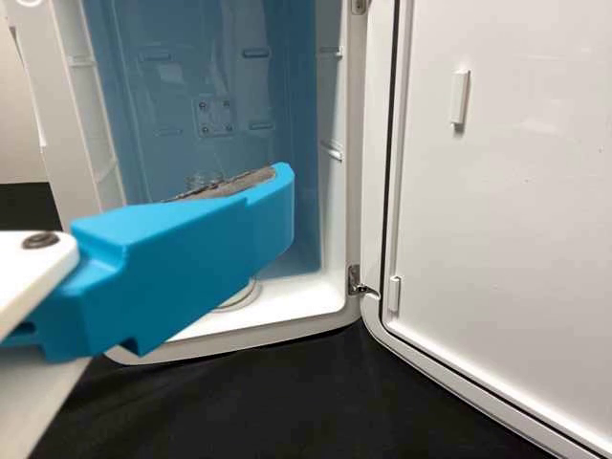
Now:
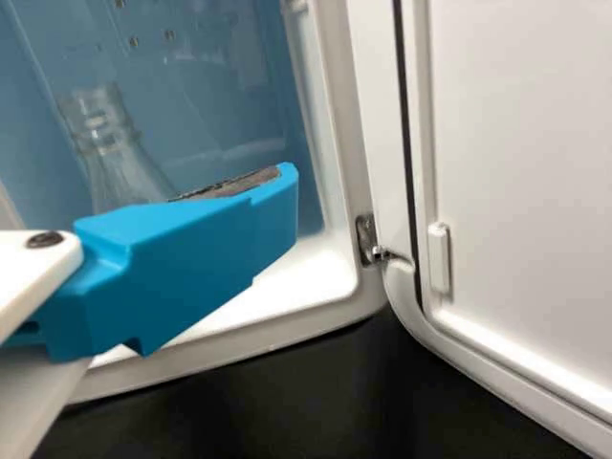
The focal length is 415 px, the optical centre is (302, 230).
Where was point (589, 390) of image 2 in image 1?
[456, 360]
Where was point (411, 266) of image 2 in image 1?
[378, 296]
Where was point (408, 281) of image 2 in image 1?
[375, 305]
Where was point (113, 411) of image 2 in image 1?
[190, 369]
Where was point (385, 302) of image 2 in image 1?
[359, 317]
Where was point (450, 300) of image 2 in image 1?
[397, 316]
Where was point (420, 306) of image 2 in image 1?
[380, 319]
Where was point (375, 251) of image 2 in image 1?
[358, 285]
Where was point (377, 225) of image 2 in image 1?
[361, 272]
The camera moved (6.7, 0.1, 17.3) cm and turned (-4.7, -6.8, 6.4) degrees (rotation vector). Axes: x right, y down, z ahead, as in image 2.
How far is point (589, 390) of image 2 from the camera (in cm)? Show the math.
Match in image 1: (456, 360)
Lens distortion: small
Corrected for the turn = (456, 360) rotated by (4.7, 6.8, -6.4) degrees = (523, 308)
Parallax in y = 308 - 390 = -82 px
Pixels from centre = 308 - 230 = 78 px
Depth = (focal length * move down - pixels from centre * move ahead) / parallax = (415 * 0.1 - 78 * 17.3) / (-82) = (41.5 - 1349.4) / (-82) = -1307.9 / (-82) = 16.0 cm
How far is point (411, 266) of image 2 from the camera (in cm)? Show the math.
Match in image 1: (378, 296)
Lens distortion: small
Corrected for the turn = (378, 296) rotated by (4.7, 6.8, -6.4) degrees = (434, 251)
Parallax in x = 434 - 411 = 23 px
Pixels from centre = 434 - 302 = 132 px
Depth = (focal length * move right - pixels from centre * move ahead) / parallax = (415 * 6.7 - 132 * 17.3) / 23 = (2780.5 - 2283.6) / 23 = 496.9 / 23 = 21.6 cm
